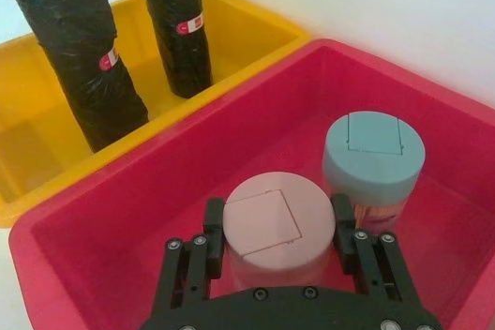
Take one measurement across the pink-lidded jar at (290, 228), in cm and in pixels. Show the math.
Physical span ≈ 4.7 cm
Opposite edges: (224, 232), (334, 226)
Span in the image = √((334 − 224)² + (232 − 226)²) = 110 px
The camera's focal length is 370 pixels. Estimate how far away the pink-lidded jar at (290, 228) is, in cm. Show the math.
Distance from the camera = focal length × physical span ÷ span in the image = 370 × 4.7 ÷ 110 = 15.8 cm
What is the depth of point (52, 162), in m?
0.287
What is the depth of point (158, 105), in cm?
33.4
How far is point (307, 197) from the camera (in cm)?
16.4
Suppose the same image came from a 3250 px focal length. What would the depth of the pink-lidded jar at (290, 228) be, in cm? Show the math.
Distance from the camera = focal length × physical span ÷ span in the image = 3250 × 4.7 ÷ 110 = 138.9 cm
